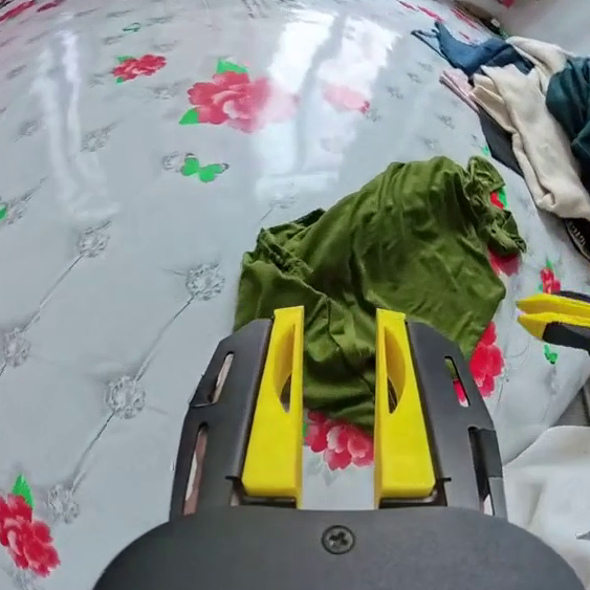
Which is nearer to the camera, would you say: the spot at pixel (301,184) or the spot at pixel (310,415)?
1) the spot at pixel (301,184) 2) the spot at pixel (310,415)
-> 2
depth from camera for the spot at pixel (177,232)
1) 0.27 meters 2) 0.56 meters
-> 1
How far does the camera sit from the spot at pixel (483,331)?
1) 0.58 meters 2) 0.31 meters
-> 2
